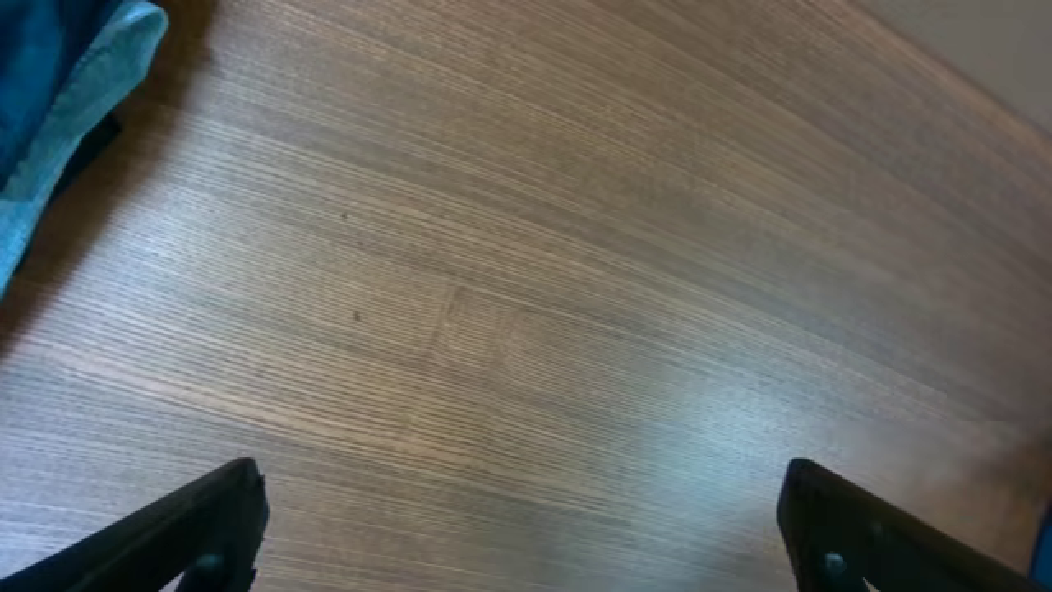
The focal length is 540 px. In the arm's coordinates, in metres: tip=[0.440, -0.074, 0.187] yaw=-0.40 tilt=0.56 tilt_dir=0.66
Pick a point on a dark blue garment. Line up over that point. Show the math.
Dark blue garment: at (50, 27)
Where the gripper would land: (414, 367)
Gap right in the image ≈ -0.136 m
Gap up in the image ≈ 0.129 m
Image right, in the arm's axes = (cos(yaw), sin(yaw)) = (cos(-0.40), sin(-0.40)) = (0.921, -0.389)
Image up, in the arm's axes = (-sin(yaw), cos(yaw)) = (0.389, 0.921)
Move = gap right × image right + gap up × image up = -0.136 × (0.921, -0.389) + 0.129 × (0.389, 0.921) = (-0.075, 0.172) m
Target = tip + move = (0.440, -0.074) + (-0.075, 0.172) = (0.365, 0.098) m
Distance to move = √((-0.075)² + 0.172²) = 0.188 m
Lined up to begin with (within 0.02 m)? 0.188 ≥ 0.02, so no
